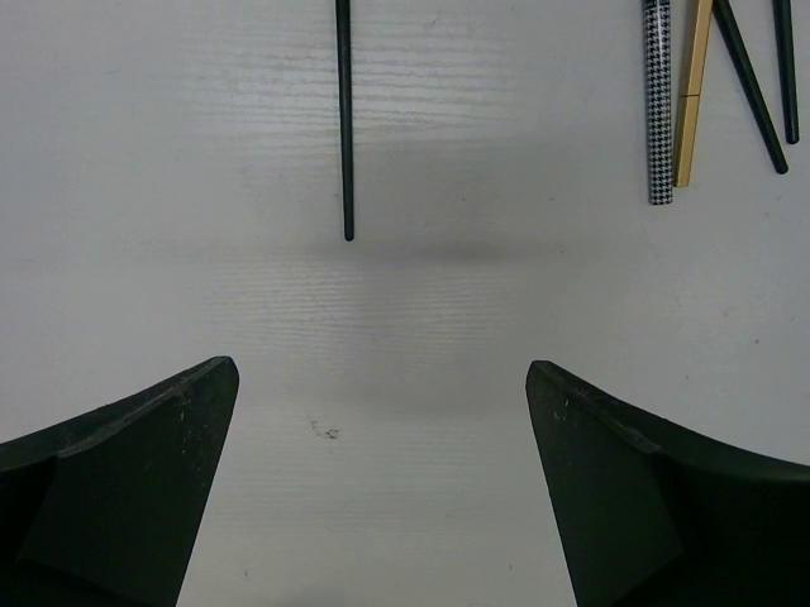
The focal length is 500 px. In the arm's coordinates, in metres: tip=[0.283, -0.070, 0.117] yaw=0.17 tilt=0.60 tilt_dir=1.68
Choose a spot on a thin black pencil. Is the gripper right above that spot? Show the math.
Thin black pencil: at (743, 57)
Spot straight below the gripper: (381, 287)
Error right in the picture ≈ 0.157 m
Error up in the picture ≈ 0.105 m
Picture right, in the arm's axes = (cos(yaw), sin(yaw)) = (cos(0.17), sin(0.17)) = (0.986, 0.169)
Picture up, in the arm's axes = (-sin(yaw), cos(yaw)) = (-0.169, 0.986)
Move = error right · picture right + error up · picture up = 0.157 · (0.986, 0.169) + 0.105 · (-0.169, 0.986) = (0.137, 0.130) m
New position = tip + move = (0.283, -0.070) + (0.137, 0.130) = (0.420, 0.060) m
Distance to move = √(0.137² + 0.130²) = 0.189 m
Lined up (within 0.02 m)? 0.189 ≥ 0.02, so no
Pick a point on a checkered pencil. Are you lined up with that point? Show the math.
Checkered pencil: at (660, 95)
Spot straight below the gripper: (381, 287)
Error right in the picture ≈ 0.122 m
Error up in the picture ≈ 0.089 m
Picture right, in the arm's axes = (cos(yaw), sin(yaw)) = (cos(0.17), sin(0.17)) = (0.986, 0.169)
Picture up, in the arm's axes = (-sin(yaw), cos(yaw)) = (-0.169, 0.986)
Move = error right · picture right + error up · picture up = 0.122 · (0.986, 0.169) + 0.089 · (-0.169, 0.986) = (0.105, 0.108) m
New position = tip + move = (0.283, -0.070) + (0.105, 0.108) = (0.388, 0.038) m
Distance to move = √(0.105² + 0.108²) = 0.151 m
Lined up (within 0.02 m)? 0.151 ≥ 0.02, so no
